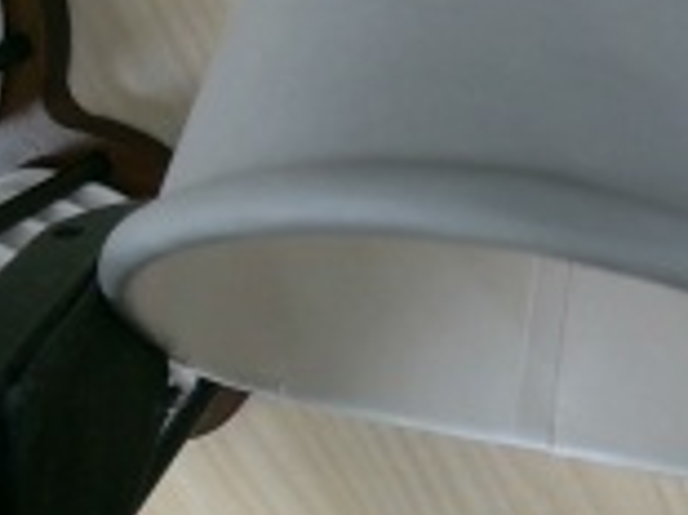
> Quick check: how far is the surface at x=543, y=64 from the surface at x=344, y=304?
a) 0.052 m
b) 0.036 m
a
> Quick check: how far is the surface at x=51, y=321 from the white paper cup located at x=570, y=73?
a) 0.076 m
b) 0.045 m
b
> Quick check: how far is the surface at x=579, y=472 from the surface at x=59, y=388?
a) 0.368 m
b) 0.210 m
b
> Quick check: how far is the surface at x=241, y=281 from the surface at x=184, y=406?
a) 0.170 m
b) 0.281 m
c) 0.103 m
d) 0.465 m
a
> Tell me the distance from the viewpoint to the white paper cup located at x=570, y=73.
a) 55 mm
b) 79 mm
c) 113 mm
a
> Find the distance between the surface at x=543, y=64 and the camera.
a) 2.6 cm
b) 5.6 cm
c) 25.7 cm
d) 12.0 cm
b
